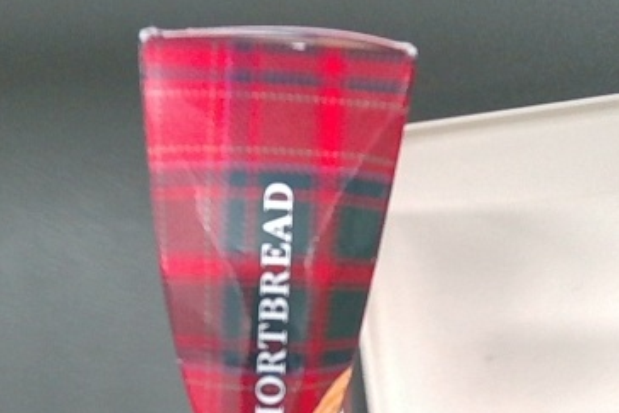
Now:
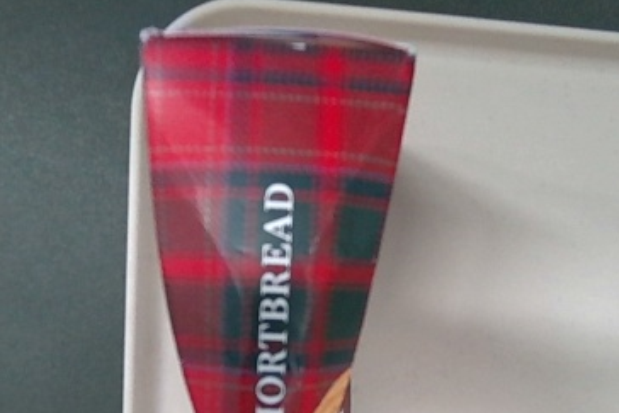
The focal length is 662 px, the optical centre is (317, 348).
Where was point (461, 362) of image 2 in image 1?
[561, 305]
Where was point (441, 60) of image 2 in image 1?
[511, 130]
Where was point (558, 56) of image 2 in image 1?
[581, 111]
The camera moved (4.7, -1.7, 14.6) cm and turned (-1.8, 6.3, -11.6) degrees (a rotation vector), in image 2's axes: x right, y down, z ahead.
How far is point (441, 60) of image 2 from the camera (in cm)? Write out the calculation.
Match in image 1: (511, 130)
Lens distortion: small
Corrected for the turn = (511, 130) rotated by (1.8, -6.3, 11.6) degrees = (477, 149)
Parallax in y = 149 - 60 = 89 px
Pixels from centre = 149 - 348 = -199 px
Depth = (focal length × move down - pixels from centre × move ahead) / parallax = (662 × (-1.7) - (-199) × 14.6) / 89 = (-1125.4 - (-2905.4)) / 89 = 1780 / 89 = 20.0 cm
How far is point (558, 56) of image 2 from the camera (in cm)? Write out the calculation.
Match in image 1: (581, 111)
Lens distortion: small
Corrected for the turn = (581, 111) rotated by (1.8, -6.3, 11.6) degrees = (545, 147)
Parallax in y = 147 - 56 = 91 px
Pixels from centre = 147 - 348 = -201 px
Depth = (focal length × move down - pixels from centre × move ahead) / parallax = (662 × (-1.7) - (-201) × 14.6) / 91 = (-1125.4 - (-2934.6)) / 91 = 1809.2 / 91 = 19.9 cm
